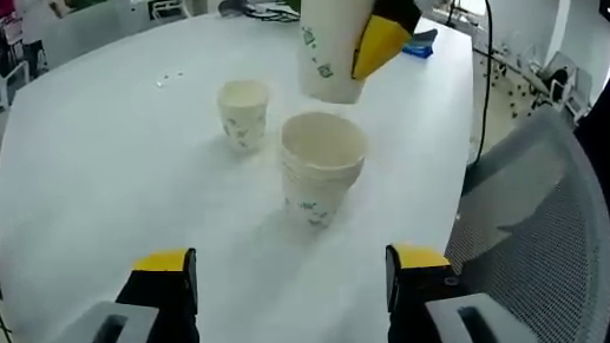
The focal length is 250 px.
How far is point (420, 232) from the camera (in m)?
0.247
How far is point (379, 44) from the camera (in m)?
0.161
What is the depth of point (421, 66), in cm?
66.6
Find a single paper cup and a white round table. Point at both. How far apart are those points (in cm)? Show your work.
Single paper cup: pixel (243, 112), depth ≈ 30.1 cm
White round table: pixel (117, 170), depth ≈ 29.5 cm
Gap across the image ≈ 20.5 cm
Depth gap = 30.1 - 29.5 = 0.6 cm
Total distance = √(gap across the image² + depth gap²) = √(20.5² + 0.6²) = 20.5 cm
